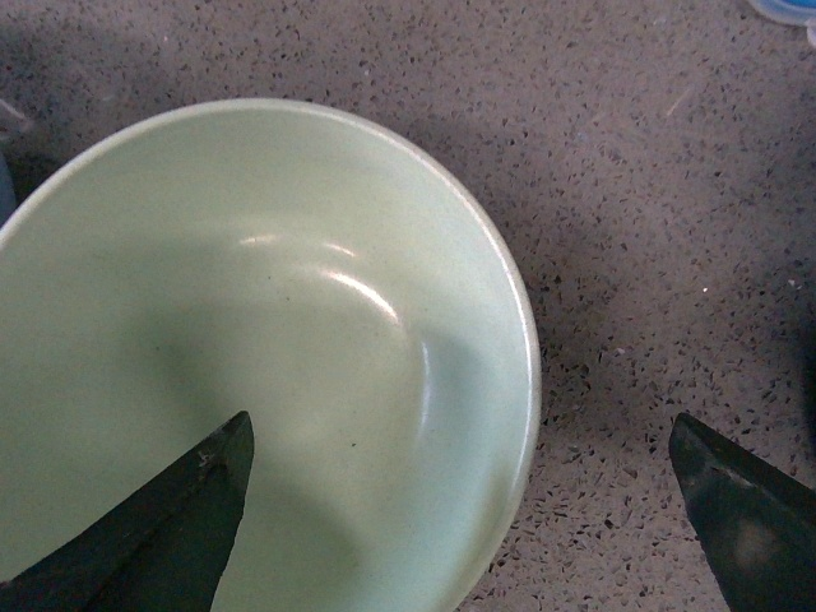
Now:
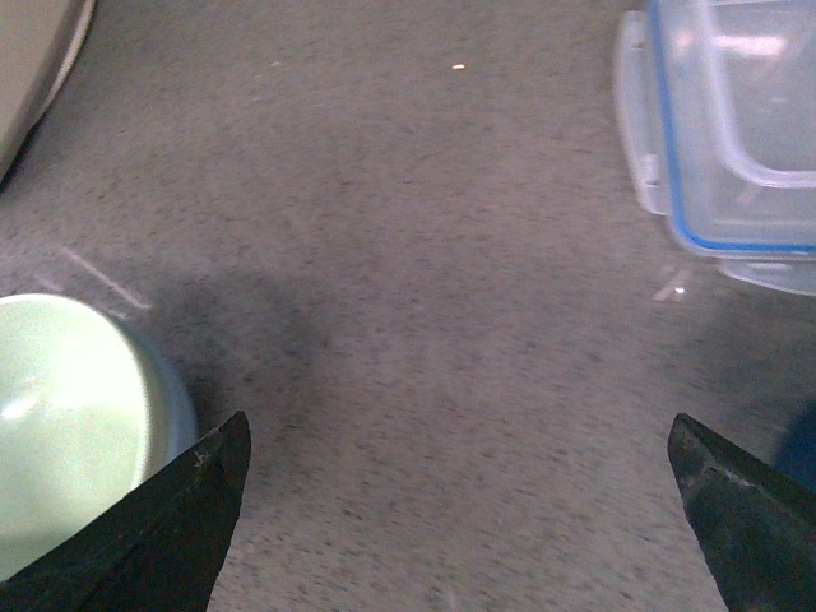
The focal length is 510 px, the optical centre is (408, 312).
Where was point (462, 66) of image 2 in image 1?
out of view
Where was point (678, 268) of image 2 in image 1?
[746, 43]
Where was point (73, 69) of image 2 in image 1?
out of view
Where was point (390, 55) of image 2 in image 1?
out of view
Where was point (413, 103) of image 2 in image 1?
out of view
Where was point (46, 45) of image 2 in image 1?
out of view
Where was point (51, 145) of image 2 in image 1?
out of view
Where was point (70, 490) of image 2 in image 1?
out of view
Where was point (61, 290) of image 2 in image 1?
out of view
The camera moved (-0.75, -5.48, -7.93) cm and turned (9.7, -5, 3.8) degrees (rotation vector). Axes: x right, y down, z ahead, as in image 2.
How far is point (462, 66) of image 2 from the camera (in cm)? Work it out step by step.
Match in image 1: out of view, so can't triangulate
Depth ~ 34.2 cm
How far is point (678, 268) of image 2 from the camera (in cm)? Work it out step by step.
Match in image 1: (746, 43)
Lens distortion: small
Corrected for the turn = (746, 43) rotated by (-9.7, 5, -3.8) degrees = (769, 111)
Parallax in y = 111 - 268 = -157 px
Pixels from centre = 111 - 312 = -201 px
Depth = (focal length * move down - pixels from centre * move ahead) / parallax = (510 * (-5.48) - (-201) * (-7.93)) / (-157) = (-2794.8 - 1593.93) / (-157) = -4388.73 / (-157) = 28.0 cm
